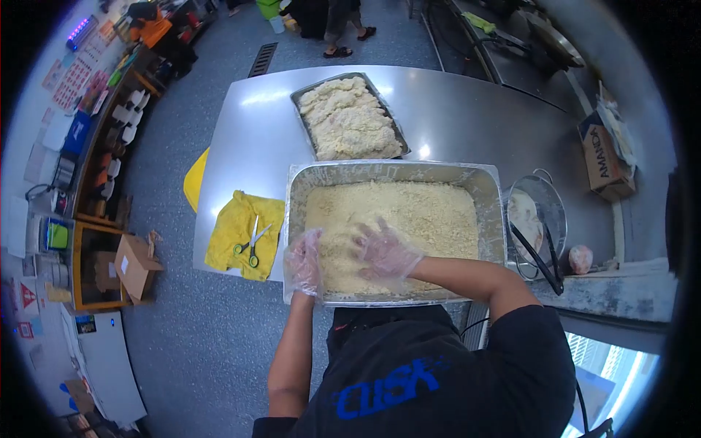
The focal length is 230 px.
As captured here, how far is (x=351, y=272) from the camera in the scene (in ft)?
1.78

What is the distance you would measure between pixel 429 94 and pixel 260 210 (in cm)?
132.5

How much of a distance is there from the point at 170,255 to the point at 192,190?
1.02 metres

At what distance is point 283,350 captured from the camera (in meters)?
0.37

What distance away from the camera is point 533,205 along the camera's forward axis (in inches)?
20.63

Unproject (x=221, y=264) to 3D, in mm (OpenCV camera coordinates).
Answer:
(-380, 135, 647)

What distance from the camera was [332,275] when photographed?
0.56m

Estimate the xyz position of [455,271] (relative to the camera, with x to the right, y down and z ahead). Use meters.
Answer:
(0.215, 0.091, 0.370)

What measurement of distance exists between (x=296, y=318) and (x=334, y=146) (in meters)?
0.43

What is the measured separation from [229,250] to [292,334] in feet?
1.27

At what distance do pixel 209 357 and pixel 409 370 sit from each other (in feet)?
6.24

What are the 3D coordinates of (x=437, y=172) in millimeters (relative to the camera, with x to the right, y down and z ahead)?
(247, -126, 521)

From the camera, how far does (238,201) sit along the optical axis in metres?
0.66

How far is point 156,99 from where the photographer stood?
1.65 m

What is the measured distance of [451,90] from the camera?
1.01 meters

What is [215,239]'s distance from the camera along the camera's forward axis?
0.67 metres

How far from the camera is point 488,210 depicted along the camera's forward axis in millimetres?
501

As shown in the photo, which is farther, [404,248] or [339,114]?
[339,114]

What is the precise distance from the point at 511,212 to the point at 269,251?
0.74 m
